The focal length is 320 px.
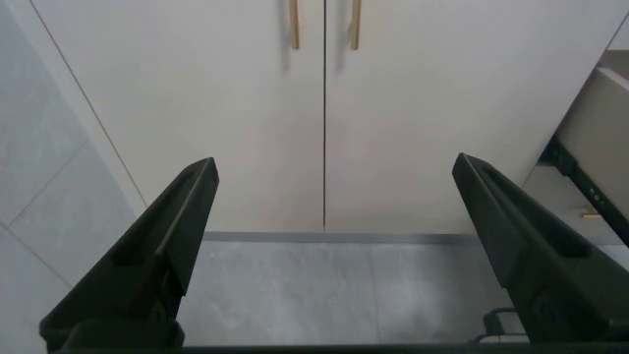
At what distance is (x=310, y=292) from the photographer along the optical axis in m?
0.76

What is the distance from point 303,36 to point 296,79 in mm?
65

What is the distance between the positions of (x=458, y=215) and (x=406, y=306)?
244mm

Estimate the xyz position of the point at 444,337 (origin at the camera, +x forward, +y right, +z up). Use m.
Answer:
(0.688, 0.290, -0.350)

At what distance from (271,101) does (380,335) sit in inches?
21.55

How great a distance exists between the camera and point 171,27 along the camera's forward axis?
442mm

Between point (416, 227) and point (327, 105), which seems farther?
point (416, 227)

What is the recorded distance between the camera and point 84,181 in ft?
1.87

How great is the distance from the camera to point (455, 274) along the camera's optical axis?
785 mm

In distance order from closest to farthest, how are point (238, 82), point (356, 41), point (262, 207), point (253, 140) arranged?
point (356, 41) < point (238, 82) < point (253, 140) < point (262, 207)

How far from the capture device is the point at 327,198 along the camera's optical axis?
677 millimetres

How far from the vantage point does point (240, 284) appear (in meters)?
0.78

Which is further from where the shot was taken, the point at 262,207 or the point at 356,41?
the point at 262,207

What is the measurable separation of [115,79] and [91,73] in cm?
3.6

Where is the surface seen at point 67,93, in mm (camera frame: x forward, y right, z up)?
(524, -417, 145)

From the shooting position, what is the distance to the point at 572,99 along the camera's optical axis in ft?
1.62

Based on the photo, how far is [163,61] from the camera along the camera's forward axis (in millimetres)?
477

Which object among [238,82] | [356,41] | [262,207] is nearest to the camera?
[356,41]

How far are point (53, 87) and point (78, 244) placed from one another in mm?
273

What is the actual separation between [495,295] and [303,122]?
0.63 metres

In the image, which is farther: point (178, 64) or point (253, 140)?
point (253, 140)

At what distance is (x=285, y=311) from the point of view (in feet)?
2.40

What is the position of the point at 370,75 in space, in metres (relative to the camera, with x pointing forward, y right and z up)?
(0.479, 0.086, 0.159)
